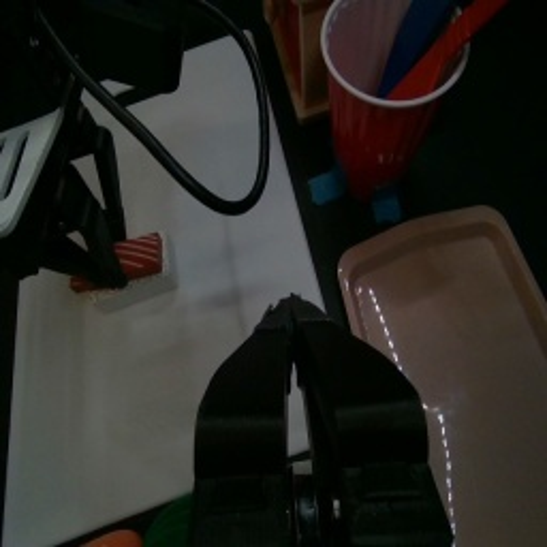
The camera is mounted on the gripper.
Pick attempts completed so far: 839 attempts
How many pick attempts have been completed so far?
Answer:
839 attempts
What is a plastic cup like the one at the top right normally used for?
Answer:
Holding drinks
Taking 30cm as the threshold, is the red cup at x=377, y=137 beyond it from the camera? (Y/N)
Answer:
N
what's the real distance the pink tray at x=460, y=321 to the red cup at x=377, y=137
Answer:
They're about 12.4cm apart.
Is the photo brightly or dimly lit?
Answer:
Dimly lit
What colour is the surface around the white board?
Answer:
Black or very dark
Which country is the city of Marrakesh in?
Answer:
Marrakesh is in Morocco.
